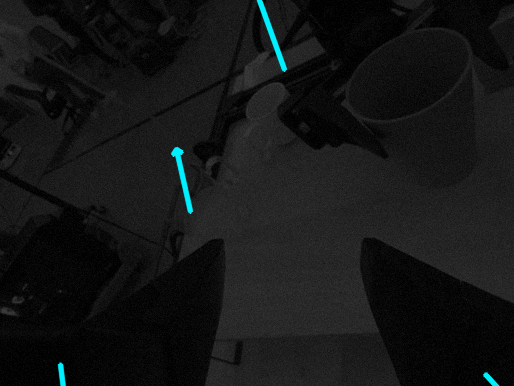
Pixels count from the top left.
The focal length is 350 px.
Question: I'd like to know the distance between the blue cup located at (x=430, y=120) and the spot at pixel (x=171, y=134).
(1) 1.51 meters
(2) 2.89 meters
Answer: (2)

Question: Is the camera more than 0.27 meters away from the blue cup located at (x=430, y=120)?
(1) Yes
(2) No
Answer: (2)

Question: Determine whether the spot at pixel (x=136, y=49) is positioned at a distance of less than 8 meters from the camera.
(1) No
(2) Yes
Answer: (2)

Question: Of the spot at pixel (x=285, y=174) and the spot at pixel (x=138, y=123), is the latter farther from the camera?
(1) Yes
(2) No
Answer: (1)

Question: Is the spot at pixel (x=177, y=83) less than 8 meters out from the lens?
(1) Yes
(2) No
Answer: (1)

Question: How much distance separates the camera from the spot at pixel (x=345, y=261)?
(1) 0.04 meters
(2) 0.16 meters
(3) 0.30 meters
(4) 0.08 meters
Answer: (3)

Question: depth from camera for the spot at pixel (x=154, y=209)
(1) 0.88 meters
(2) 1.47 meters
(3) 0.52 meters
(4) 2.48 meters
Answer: (4)

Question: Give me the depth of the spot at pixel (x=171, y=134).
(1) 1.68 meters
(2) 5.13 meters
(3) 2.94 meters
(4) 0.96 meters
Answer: (3)

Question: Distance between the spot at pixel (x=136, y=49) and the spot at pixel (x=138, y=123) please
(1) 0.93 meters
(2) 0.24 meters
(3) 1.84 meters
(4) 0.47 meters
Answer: (1)

